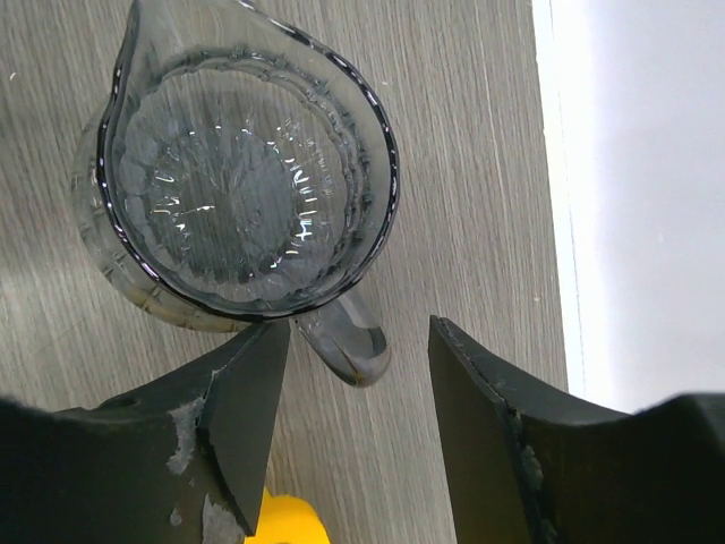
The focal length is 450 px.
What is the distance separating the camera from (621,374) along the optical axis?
298 mm

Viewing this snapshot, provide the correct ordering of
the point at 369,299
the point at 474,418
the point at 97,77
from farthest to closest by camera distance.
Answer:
the point at 369,299 → the point at 97,77 → the point at 474,418

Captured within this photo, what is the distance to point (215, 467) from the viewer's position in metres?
0.079

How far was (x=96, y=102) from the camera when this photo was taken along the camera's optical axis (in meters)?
0.176

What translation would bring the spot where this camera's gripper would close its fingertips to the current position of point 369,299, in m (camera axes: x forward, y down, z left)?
(0.083, -0.003, -0.006)

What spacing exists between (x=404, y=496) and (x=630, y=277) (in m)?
0.193

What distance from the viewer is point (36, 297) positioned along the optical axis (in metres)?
0.172

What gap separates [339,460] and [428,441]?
5.5 centimetres

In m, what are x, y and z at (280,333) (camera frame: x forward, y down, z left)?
(0.139, 0.019, 0.026)

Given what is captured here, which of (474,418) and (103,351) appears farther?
(103,351)

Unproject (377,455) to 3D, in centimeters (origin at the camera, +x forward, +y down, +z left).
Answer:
(24.0, 10.0, -0.7)

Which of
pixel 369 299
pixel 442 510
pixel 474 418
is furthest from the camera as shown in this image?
pixel 442 510

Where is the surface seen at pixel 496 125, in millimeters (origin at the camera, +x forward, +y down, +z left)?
(259, -86, -78)

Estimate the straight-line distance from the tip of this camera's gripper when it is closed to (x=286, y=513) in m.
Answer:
0.074

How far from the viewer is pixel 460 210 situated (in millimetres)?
252

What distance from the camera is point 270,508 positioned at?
15.9 cm

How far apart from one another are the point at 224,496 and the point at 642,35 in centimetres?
29.7

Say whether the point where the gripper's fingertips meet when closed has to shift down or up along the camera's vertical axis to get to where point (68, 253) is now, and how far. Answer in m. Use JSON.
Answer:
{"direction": "up", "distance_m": 0.025}

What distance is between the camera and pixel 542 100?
0.892 ft

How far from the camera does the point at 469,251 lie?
0.842ft

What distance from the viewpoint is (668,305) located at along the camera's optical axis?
0.854 ft

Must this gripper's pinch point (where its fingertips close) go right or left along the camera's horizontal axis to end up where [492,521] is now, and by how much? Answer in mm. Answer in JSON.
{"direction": "right", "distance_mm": 26}

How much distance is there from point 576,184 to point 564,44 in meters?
0.087

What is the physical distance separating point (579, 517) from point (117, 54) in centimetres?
21.2

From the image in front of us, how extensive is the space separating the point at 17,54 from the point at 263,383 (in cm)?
15.9

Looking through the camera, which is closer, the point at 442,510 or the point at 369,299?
the point at 369,299

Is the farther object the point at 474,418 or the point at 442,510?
the point at 442,510
